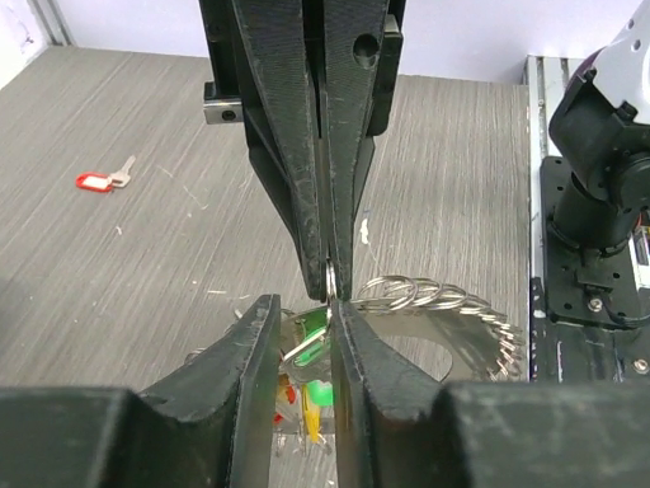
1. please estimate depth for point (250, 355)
9.5 cm
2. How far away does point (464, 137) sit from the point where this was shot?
56.8 cm
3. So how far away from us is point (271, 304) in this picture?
13.4 cm
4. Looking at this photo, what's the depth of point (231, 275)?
45.6 cm
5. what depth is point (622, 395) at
3.5 cm
